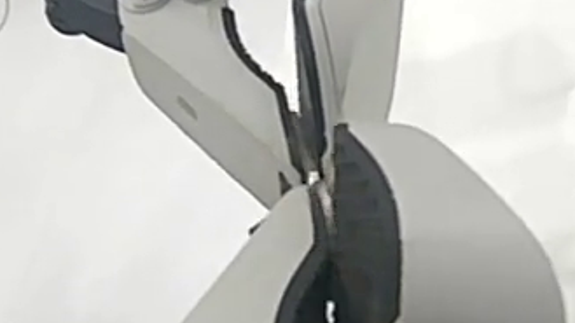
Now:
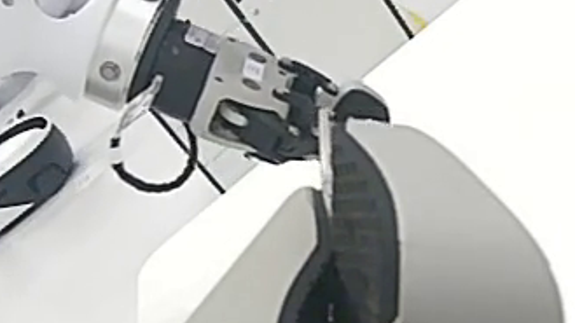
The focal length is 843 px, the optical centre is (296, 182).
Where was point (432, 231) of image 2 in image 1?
moved
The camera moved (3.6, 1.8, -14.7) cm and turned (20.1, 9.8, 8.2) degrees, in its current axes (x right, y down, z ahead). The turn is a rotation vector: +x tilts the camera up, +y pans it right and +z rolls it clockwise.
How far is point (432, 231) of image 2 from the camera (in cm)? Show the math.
Match in image 1: it moved, so can't triangulate
Estimated depth ≈ 10.2 cm
